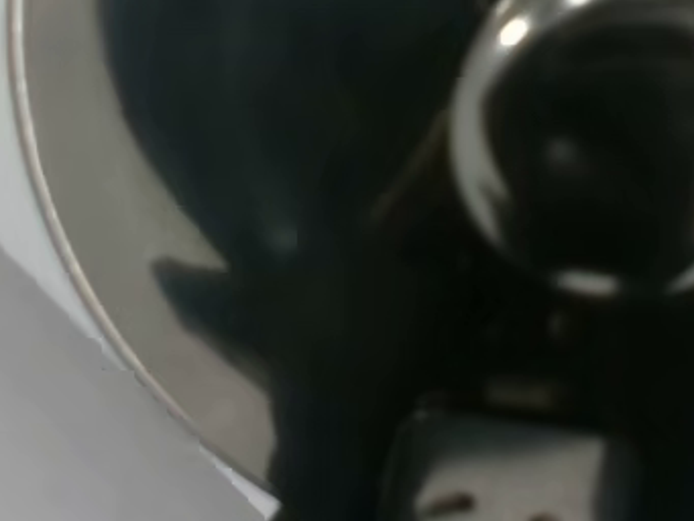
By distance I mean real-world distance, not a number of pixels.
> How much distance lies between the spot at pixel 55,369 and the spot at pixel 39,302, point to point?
2.5 centimeters
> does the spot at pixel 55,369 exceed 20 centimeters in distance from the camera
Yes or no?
Yes
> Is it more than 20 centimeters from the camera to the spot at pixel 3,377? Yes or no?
Yes
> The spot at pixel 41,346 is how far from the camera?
39.8 centimeters
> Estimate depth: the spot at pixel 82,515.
38.8 centimeters
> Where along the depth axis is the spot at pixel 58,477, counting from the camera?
39.1 centimeters
